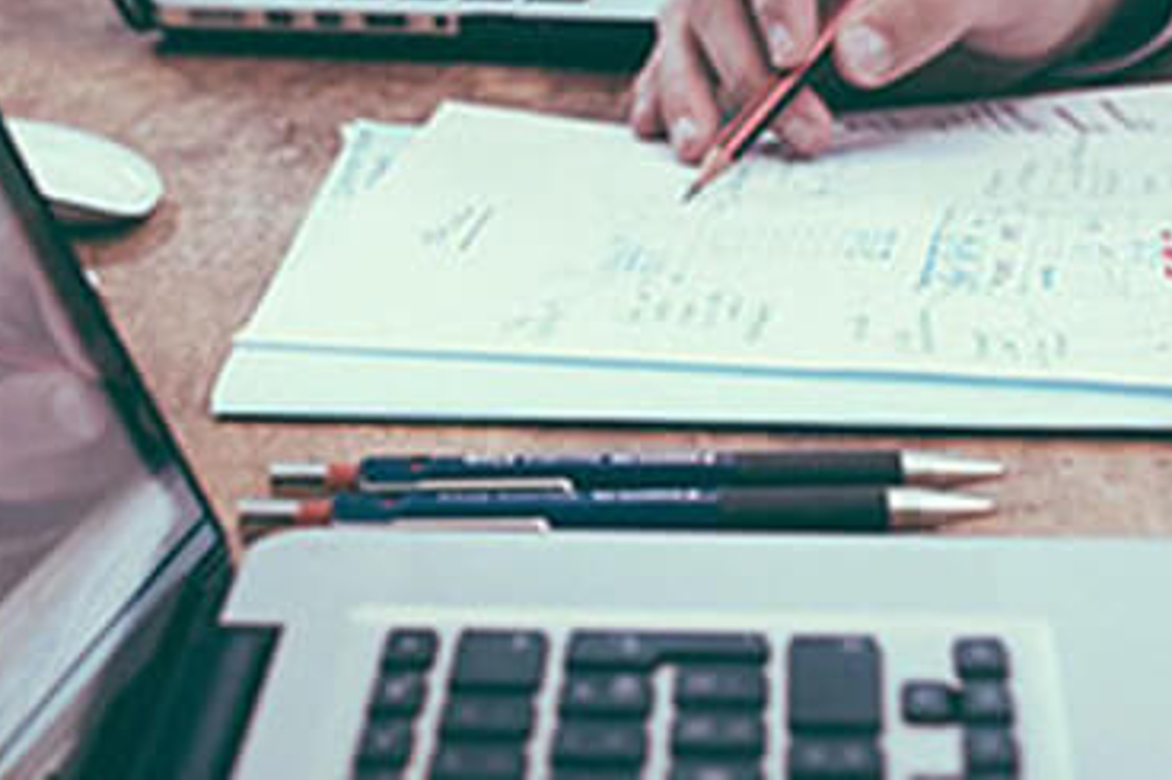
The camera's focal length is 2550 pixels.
1. Okay, and how long is the pen at (635, 507)?
14.3 cm
2. For this image, determine the depth of the pen at (635, 507).
48.5 cm
